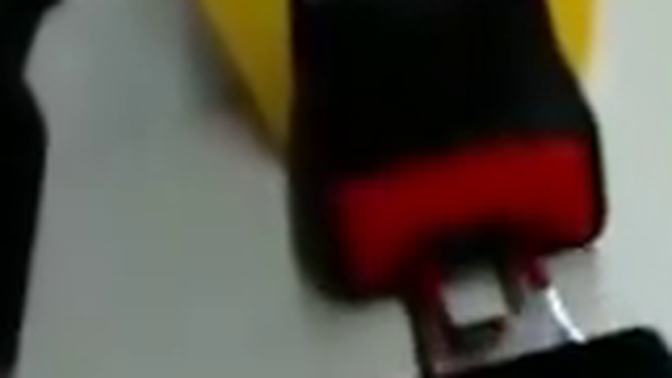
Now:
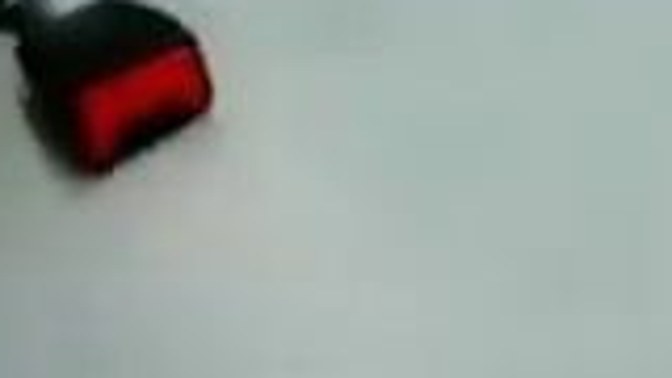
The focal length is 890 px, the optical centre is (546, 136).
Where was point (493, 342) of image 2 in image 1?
out of view
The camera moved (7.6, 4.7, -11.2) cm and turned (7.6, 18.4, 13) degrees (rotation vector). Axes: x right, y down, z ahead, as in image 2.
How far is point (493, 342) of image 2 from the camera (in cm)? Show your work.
Match in image 1: out of view, so can't triangulate
Depth by eye ≈ 21.0 cm
